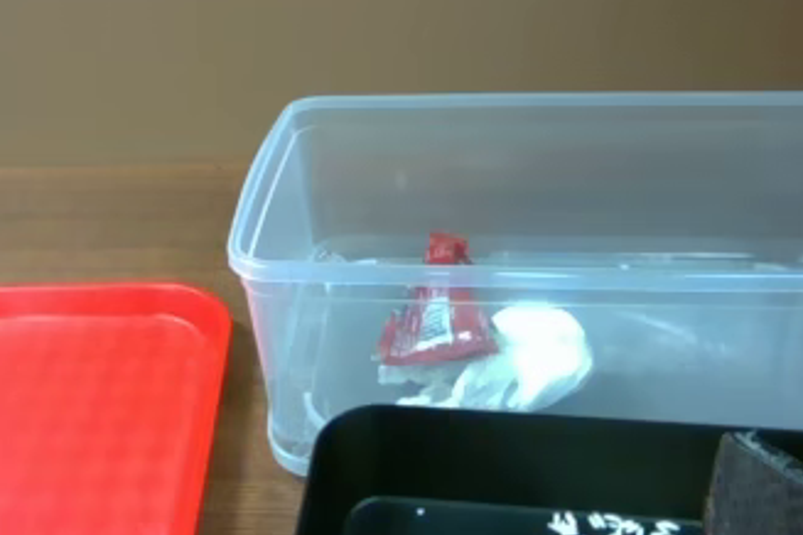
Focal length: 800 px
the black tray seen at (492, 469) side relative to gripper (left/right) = right
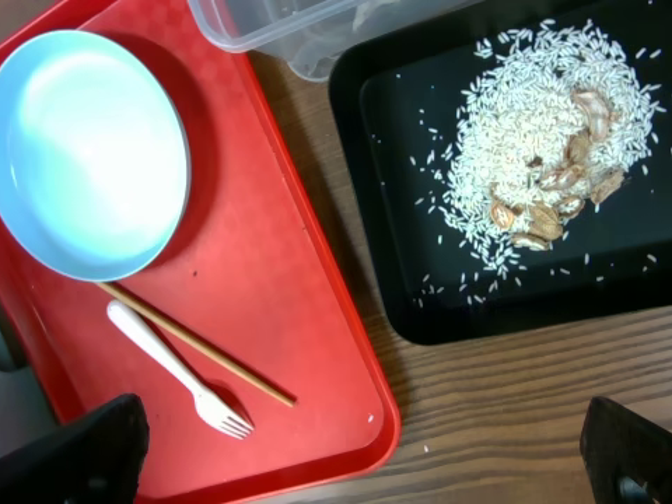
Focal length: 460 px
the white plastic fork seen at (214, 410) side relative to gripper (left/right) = left
